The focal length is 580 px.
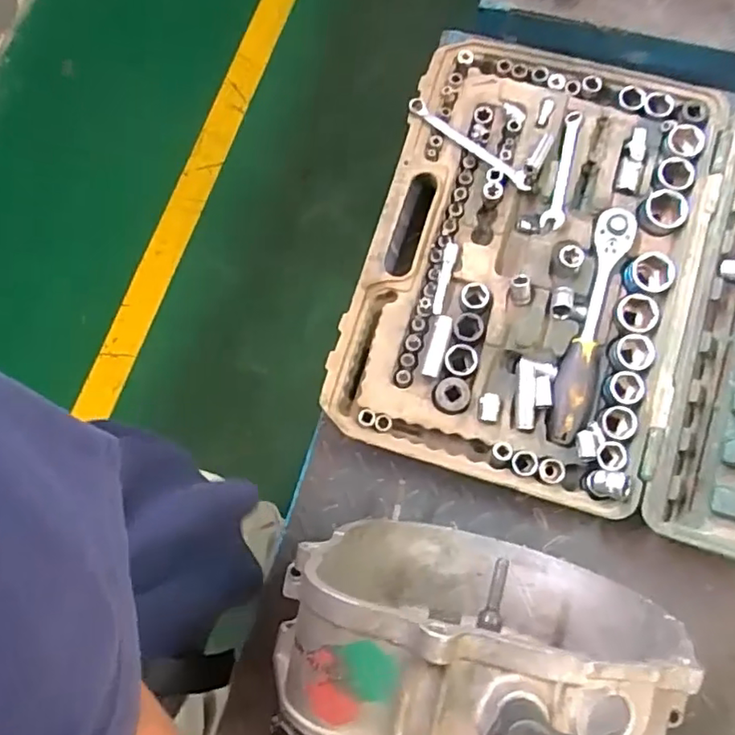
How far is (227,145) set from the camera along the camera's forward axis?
148.6 cm

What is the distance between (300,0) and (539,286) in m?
1.375

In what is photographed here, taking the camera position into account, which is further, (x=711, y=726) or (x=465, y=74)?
(x=465, y=74)

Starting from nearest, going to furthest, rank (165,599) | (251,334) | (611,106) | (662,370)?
1. (165,599)
2. (662,370)
3. (611,106)
4. (251,334)

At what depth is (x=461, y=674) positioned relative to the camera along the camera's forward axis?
1.088 feet

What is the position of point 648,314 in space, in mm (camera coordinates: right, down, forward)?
(289, -54, 599)

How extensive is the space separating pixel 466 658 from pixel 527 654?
3.4 centimetres

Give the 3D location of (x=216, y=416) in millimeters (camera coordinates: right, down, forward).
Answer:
(-323, 106, 1244)

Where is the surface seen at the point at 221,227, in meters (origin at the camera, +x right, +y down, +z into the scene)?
(-0.378, -0.361, 1.505)

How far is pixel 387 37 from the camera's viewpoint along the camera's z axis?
4.658 ft

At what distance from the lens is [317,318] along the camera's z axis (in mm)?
1413

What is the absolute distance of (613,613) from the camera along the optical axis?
519 millimetres

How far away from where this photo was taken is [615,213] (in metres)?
0.613

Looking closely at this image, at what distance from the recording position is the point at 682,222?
61.4 cm

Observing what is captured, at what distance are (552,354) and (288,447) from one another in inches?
28.51

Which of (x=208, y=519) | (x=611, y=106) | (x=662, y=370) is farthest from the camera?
(x=611, y=106)

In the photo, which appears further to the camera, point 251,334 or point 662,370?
point 251,334

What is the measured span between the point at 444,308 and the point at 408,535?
23.3 cm

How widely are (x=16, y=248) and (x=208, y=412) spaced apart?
1075 mm

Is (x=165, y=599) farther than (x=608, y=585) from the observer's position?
No

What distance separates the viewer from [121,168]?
186.8 centimetres

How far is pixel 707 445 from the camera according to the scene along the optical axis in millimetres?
573

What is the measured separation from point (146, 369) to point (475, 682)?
1205 mm
